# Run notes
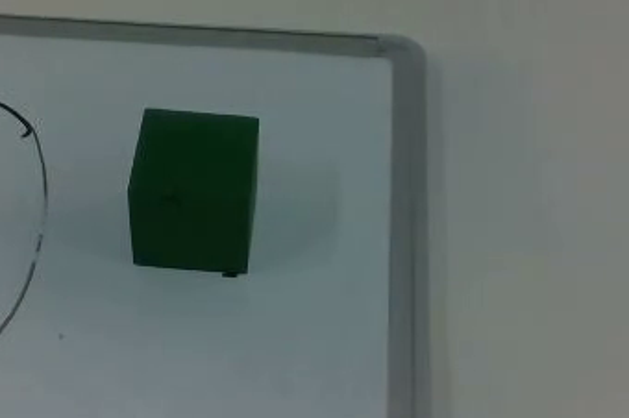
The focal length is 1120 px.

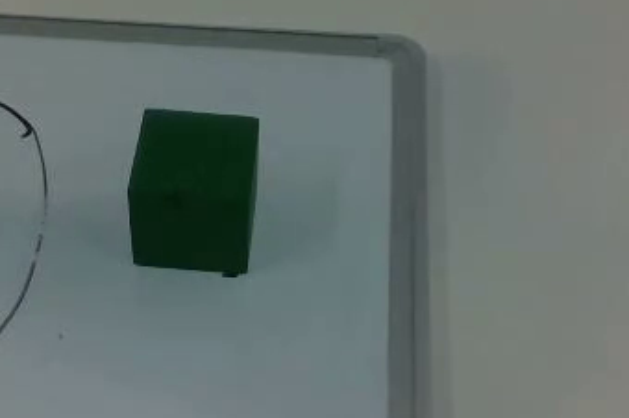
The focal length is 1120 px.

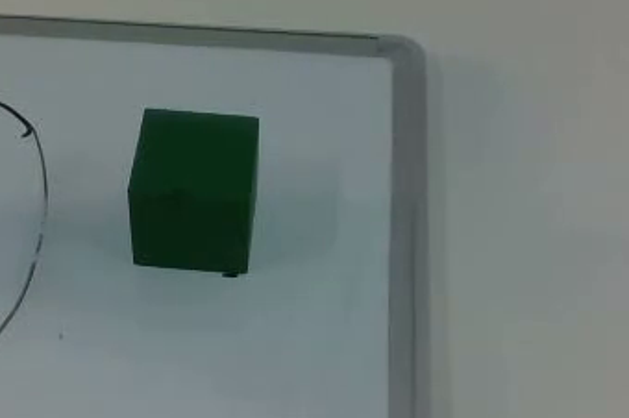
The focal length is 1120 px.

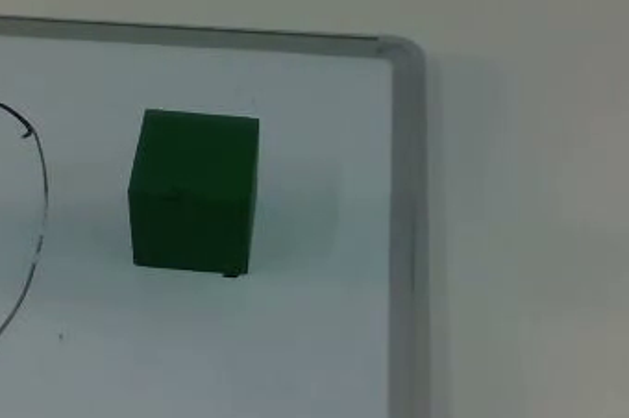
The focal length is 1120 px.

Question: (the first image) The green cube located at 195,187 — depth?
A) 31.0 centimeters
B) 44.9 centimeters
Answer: B

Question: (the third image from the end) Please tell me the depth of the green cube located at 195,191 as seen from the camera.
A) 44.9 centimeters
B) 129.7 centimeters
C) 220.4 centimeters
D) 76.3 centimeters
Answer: A

